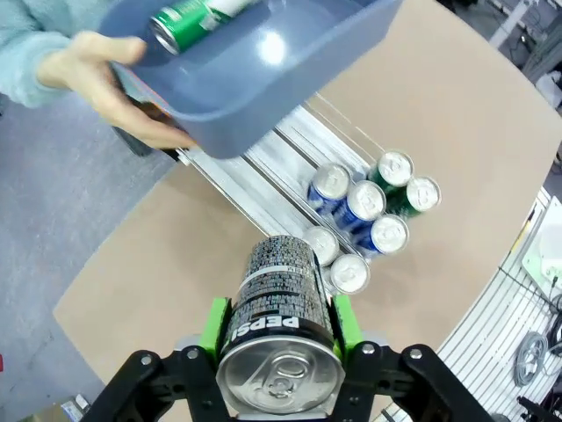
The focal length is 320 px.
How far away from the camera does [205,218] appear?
0.550 metres

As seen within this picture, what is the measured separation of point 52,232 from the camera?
1449 millimetres

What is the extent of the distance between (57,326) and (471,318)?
188.1 cm

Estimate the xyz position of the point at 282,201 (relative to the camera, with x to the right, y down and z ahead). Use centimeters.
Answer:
(-0.1, -2.0, 54.8)

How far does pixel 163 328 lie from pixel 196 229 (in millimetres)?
191

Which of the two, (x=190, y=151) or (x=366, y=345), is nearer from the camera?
(x=366, y=345)

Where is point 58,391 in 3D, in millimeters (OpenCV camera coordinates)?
(-1302, 1034, 1277)

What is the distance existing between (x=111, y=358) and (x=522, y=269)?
0.981 metres

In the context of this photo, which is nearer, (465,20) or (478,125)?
(478,125)

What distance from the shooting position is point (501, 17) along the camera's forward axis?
1736 mm

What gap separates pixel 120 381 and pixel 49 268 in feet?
6.052

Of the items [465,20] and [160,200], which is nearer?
[160,200]

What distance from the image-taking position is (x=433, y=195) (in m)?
0.409

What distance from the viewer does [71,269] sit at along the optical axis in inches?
55.59

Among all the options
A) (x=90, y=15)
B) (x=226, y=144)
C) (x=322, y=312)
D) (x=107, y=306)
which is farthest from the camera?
(x=107, y=306)

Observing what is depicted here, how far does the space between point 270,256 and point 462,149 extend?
56.9 cm

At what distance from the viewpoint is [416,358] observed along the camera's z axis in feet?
0.315

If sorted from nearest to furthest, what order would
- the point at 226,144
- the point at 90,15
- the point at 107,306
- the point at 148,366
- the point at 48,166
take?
the point at 148,366
the point at 226,144
the point at 90,15
the point at 107,306
the point at 48,166

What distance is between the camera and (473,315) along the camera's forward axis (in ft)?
2.069

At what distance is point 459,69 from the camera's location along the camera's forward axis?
600mm

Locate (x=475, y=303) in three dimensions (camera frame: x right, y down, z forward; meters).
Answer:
(0.459, 0.216, 0.635)

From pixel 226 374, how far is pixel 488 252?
0.604 meters

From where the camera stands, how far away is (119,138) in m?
1.545
